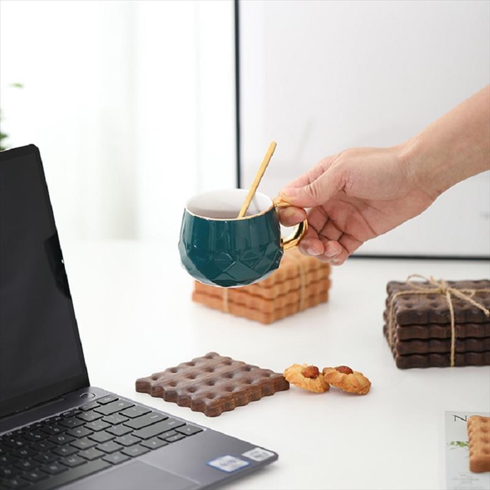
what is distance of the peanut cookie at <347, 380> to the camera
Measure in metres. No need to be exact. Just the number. 1.2
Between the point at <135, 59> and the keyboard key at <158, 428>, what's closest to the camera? keyboard key at <158, 428>
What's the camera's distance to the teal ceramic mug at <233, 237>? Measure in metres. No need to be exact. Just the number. 1.2
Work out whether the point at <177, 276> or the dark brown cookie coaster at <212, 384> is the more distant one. point at <177, 276>
